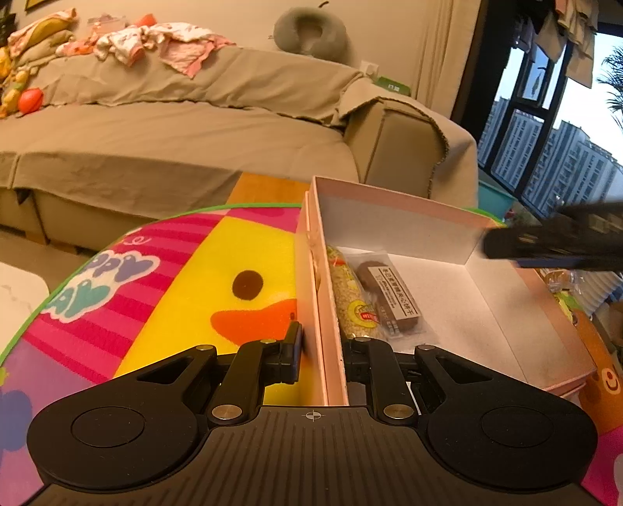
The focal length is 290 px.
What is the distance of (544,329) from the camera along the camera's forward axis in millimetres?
176

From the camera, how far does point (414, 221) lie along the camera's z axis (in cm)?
25.5

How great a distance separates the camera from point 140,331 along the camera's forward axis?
15.3cm

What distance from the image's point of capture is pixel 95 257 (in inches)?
8.17

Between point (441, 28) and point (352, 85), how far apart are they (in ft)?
1.400

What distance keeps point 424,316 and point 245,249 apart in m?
0.158

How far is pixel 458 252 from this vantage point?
0.911ft

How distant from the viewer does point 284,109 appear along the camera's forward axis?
1066 millimetres

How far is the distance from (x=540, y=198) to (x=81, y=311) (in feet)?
9.854

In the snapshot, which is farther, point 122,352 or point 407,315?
point 407,315

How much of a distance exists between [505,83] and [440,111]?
2643 millimetres

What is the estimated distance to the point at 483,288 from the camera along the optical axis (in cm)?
25.4

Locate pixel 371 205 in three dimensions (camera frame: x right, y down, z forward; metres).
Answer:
(0.051, -0.044, 0.245)

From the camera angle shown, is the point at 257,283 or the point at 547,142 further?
the point at 547,142

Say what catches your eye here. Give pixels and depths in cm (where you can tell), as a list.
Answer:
- pink box (389, 222): 25.5 cm
- beige sofa (175, 129): 70.6 cm
- yellow grain bar (352, 300): 18.6 cm
- brown biscuit (393, 298): 21.2 cm
- window (565, 156)
- colourful duck mat (218, 280): 20.6 cm

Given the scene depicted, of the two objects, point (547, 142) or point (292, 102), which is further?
point (547, 142)

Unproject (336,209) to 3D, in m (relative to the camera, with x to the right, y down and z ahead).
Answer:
(0.021, -0.039, 0.246)

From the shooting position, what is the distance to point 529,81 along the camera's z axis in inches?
77.69
